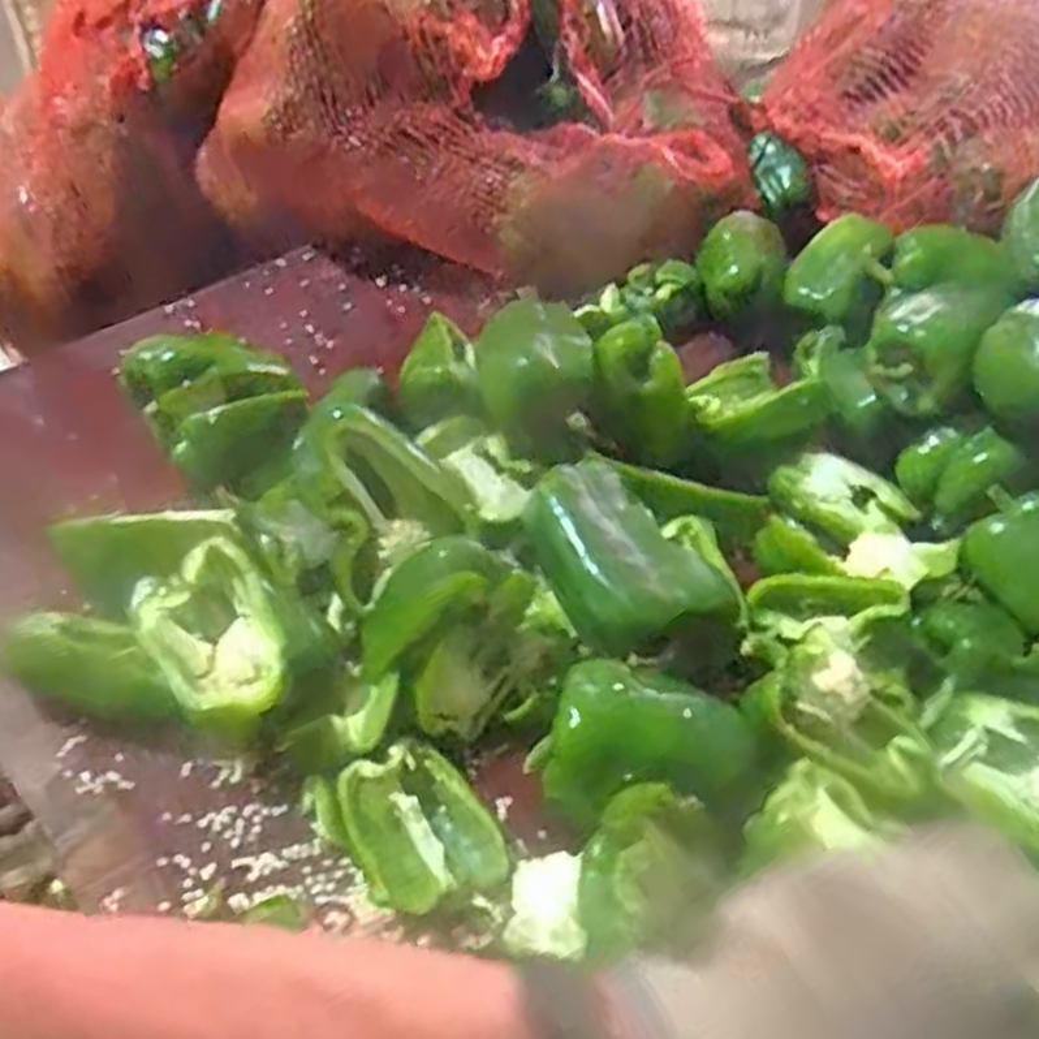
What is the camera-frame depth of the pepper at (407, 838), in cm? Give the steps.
Opposite edges: (359, 758), (424, 915)
Physical size parallel to the image plane ~ 8.0 cm
Size in the image = sqrt((424 - 359)**2 + (915 - 758)**2) = 170 px
Focal length ~ 990 px
Depth = focal length * physical size / size in the image = 990 * 8.0 / 170 = 46.6 cm
